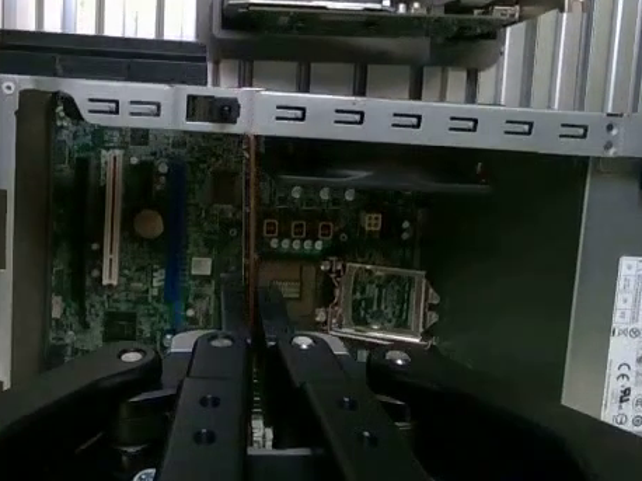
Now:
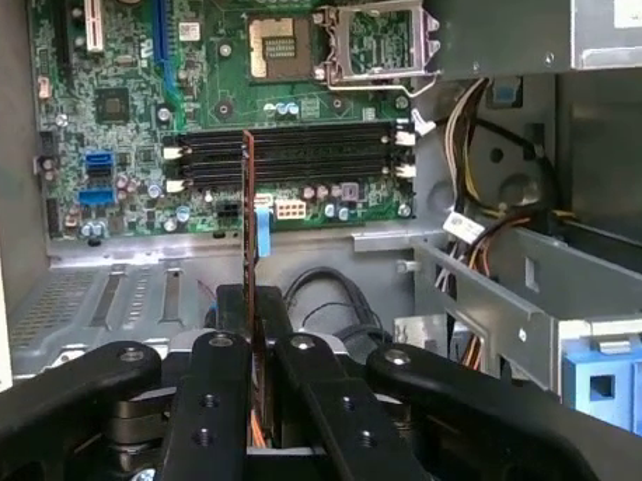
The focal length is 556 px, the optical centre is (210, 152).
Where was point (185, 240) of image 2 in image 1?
hidden
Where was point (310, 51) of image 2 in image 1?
[314, 295]
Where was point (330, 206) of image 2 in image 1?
hidden
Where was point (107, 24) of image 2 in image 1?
[123, 254]
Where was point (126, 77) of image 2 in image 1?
[136, 303]
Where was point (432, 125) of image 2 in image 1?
hidden
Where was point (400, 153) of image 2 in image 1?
hidden
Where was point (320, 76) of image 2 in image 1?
[321, 318]
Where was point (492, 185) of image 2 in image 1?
hidden
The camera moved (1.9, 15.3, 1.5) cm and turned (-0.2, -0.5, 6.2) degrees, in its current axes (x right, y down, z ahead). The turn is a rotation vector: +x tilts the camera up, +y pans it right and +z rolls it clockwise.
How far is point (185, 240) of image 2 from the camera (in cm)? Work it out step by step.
Match in image 1: hidden, so can't triangulate
Depth by eye: about 38.0 cm
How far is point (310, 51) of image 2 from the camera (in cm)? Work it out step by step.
Match in image 1: (314, 295)
Lens distortion: small
With the camera's turn undone = (314, 295) rotated by (0.2, 0.5, -6.2) degrees = (334, 281)
Shift in y = 281 - 51 = 230 px
Pixels from centre = 281 - 152 = 129 px
Depth = (focal length * move down - pixels from centre * move ahead) / shift = (556 * 15.3 - 129 * 1.5) / 230 = (8506.8 - 193.5) / 230 = 8313.3 / 230 = 36.1 cm
